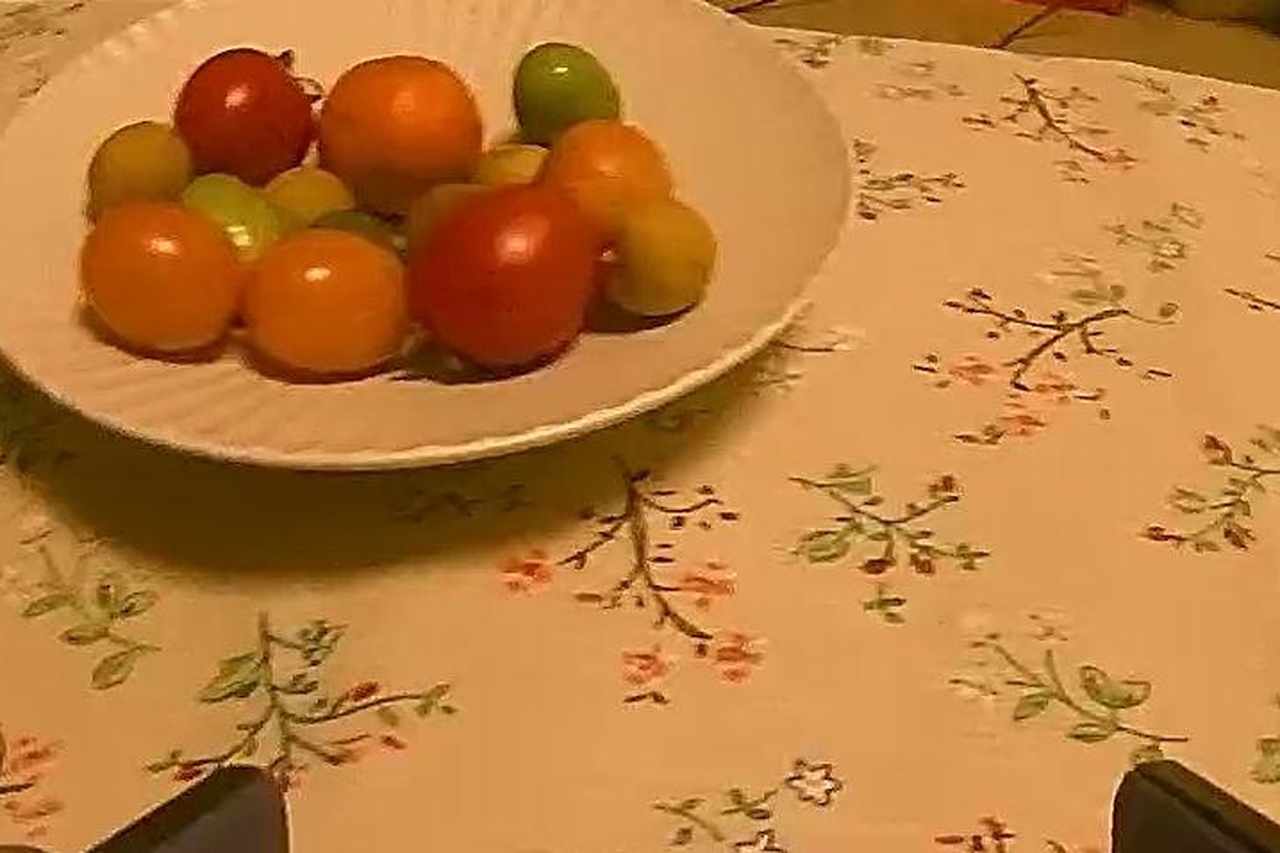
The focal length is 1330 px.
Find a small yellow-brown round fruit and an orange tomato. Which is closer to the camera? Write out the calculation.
Small yellow-brown round fruit: pixel (666, 252), depth ≈ 27.1 cm
Orange tomato: pixel (398, 124), depth ≈ 31.0 cm
Depths: 27.1 < 31.0
Closer to the camera: small yellow-brown round fruit
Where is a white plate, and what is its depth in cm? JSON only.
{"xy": [756, 147], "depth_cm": 32.4}
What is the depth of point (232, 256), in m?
0.263
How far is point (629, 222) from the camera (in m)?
0.272
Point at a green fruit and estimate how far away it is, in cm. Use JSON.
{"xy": [556, 82], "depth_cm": 31.7}
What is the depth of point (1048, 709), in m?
0.243
